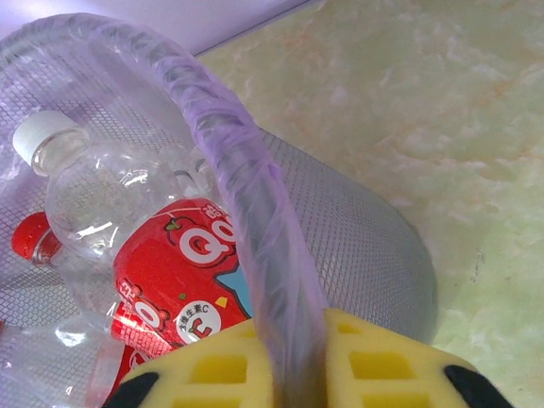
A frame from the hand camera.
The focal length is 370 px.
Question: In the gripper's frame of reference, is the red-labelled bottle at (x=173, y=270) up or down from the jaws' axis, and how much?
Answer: Down: 0.022 m.

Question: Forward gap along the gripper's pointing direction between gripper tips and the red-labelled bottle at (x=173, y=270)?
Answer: 0.052 m.

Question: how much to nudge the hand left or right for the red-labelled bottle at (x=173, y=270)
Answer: Left: 0.051 m.

